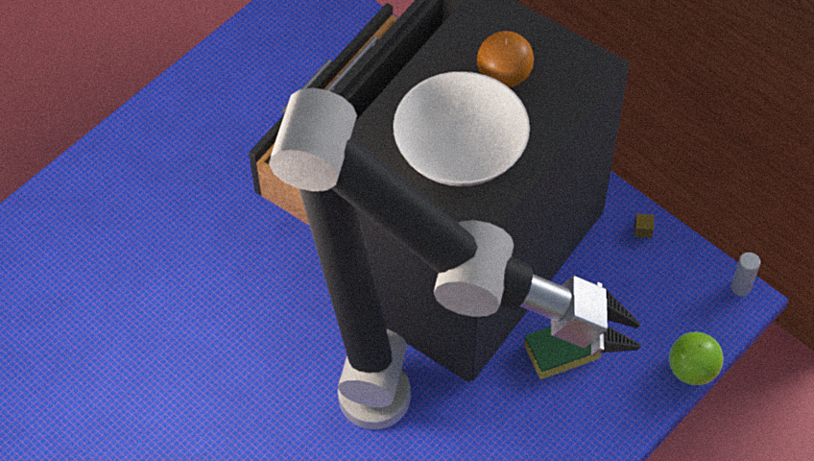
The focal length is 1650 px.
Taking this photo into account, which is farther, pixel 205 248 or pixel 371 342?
pixel 205 248

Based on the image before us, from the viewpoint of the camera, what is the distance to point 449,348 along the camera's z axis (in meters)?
2.563

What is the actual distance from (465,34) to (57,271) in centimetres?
80.0

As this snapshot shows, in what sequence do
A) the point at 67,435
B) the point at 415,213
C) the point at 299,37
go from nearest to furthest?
the point at 415,213 < the point at 67,435 < the point at 299,37

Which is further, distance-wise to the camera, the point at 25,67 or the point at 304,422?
the point at 25,67

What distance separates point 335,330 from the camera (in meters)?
2.668

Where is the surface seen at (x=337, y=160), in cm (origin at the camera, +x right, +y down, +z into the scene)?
(-8.4, -8.4, 198.5)

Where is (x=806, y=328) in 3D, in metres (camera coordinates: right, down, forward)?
(0.826, 0.203, 3.412)

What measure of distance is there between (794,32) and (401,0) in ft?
4.385

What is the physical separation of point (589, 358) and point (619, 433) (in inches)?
5.13

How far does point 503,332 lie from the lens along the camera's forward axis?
8.601 ft

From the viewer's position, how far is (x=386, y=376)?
8.098 feet

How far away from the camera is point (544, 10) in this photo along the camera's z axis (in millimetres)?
3323

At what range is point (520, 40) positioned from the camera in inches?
93.50

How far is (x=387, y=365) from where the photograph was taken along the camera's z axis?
2.469 m

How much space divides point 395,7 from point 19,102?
90.5cm

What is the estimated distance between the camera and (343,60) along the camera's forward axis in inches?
103.66
